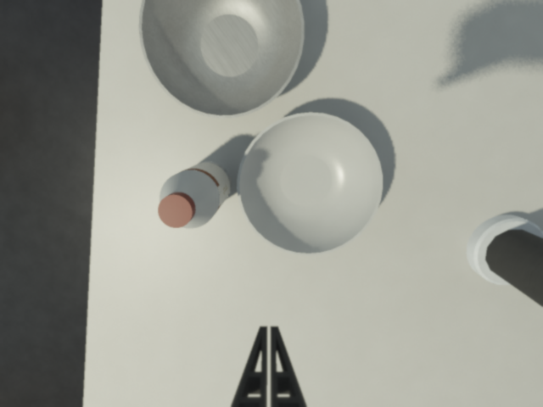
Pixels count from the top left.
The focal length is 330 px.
Input: how far to the bottle at pixel (193, 195) from gripper tips in each direction
[centimetres]
Output: 6.9 centimetres left / 0.1 centimetres up / 19.4 centimetres forward
Input: vertical offset of the bowl at pixel (221, 52) from the tool axis in the gripper frame? [centimetres]
Output: 14.2 centimetres up
Input: Where is the point at (215, 76) vertically relative to where my hand is pointing, in the wrist camera image? [centimetres]
Output: 11.5 centimetres up
Input: What is the projected distance from the fingertips to the bowl at pixel (221, 52) along the approach direction? [centimetres]
Output: roughly 31.7 centimetres
Input: If the end effector travels 50 centimetres straight along where it's pointed, does it stop short of the bowl at pixel (310, 184)?
Output: no
Input: Report the horizontal and vertical correction that brings the gripper in line with the point at (338, 337). [centimetres]
Output: 9.9 centimetres right / 23.5 centimetres down
Input: If the end effector travels 14 centimetres straight along where it's pointed, does it stop short of the point at (338, 337)?
Output: yes
Input: Ignoring left-right and up-down, how far ahead of the fingers along the approach axis is the point at (215, 76)? [centimetres]
Output: roughly 31.5 centimetres
